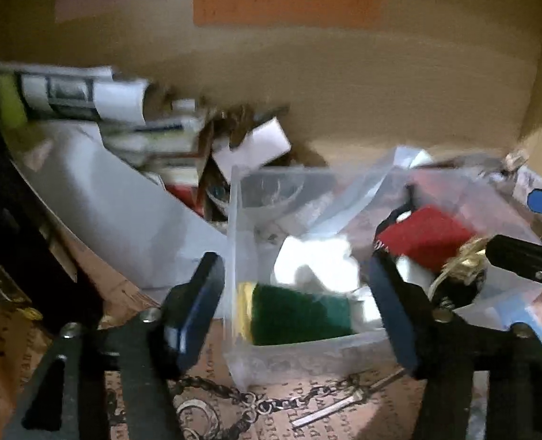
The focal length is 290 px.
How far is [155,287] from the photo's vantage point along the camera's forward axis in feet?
0.745

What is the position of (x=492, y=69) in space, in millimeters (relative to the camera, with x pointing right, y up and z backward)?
(318, 208, -286)

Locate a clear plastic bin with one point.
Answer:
[245,347]

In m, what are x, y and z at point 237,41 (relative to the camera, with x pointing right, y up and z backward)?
(-0.039, 0.186, -0.265)

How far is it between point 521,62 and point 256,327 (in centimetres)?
50.3

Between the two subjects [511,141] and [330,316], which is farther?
[511,141]

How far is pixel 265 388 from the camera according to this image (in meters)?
0.178

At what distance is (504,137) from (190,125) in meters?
0.483

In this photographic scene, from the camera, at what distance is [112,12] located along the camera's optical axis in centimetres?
22.1

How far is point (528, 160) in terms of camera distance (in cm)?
34.9

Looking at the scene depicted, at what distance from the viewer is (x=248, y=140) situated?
10.50 inches

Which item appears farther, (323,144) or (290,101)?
(323,144)

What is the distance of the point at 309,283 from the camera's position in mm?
177

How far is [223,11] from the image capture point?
0.241 m

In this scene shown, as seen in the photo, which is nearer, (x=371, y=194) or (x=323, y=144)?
(x=371, y=194)

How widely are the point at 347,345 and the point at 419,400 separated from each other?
0.334ft

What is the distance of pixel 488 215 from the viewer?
23.6 cm

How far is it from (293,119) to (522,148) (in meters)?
0.412
